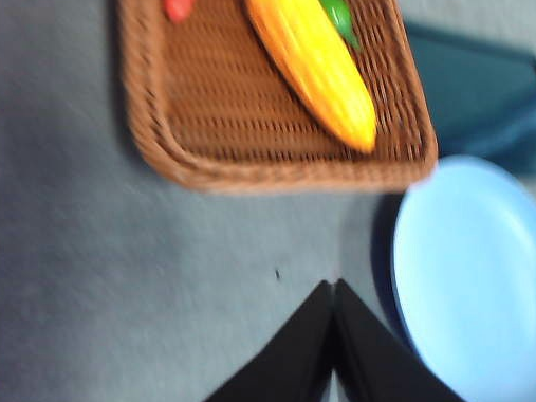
Query: What move in the plane perpendicular to the gripper's axis makes the tool tip face the brown wicker basket @ <158, 125> head-on, in inches? Reply in plain English.
Result: Move 3.3 in to the left and 0.6 in up.
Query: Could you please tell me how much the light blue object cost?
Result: Sorry, I can't tell its price from the photo.
Query: Determine the axial distance between the fingertips and the spot @ <310, 52>. (in inches) Reply in plain English.
Result: 8.7 in along the approach axis.
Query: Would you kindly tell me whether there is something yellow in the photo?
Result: Yes, there is.
Query: Are you pointing at the spot @ <310, 52> closely enough that the miss is under 0.83 in? Yes or no?
Result: No
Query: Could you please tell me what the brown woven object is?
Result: It's a wicker basket.
